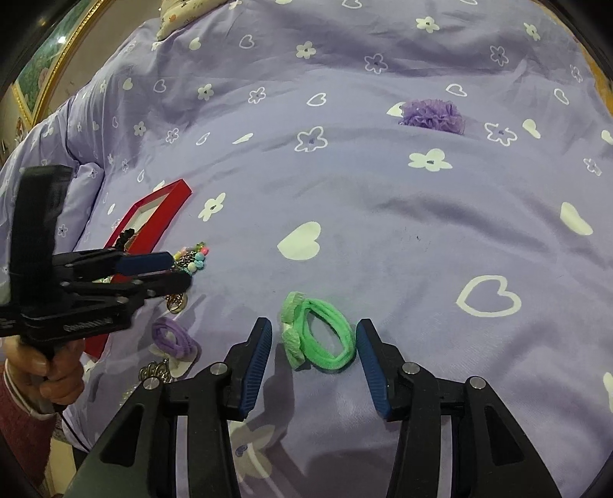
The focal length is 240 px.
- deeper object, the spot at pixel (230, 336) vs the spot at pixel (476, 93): the spot at pixel (476, 93)
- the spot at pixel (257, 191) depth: 24.4 centimetres
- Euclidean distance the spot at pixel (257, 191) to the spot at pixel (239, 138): 17.4 centimetres
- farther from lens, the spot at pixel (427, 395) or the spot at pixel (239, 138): the spot at pixel (239, 138)
